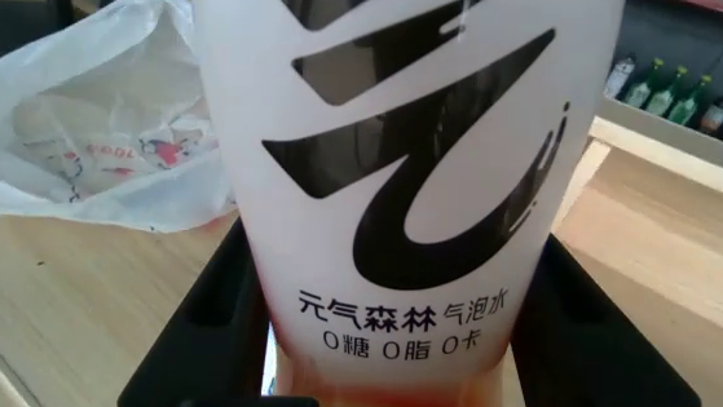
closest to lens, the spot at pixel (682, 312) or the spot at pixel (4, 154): spot at pixel (4, 154)
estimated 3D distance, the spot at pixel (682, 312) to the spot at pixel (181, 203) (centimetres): 52.8
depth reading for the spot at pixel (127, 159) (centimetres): 43.5
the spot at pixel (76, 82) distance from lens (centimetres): 46.2
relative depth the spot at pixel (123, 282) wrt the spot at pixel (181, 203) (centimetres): -5.3
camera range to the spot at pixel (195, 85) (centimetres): 54.3
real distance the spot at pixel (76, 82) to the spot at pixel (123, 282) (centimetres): 28.0
